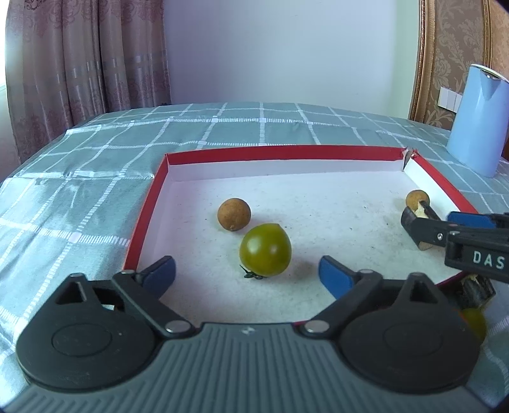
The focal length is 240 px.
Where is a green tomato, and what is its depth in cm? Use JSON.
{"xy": [266, 247], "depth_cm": 14.4}
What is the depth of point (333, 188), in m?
0.247
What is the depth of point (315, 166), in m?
0.268
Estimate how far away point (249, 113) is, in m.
0.480
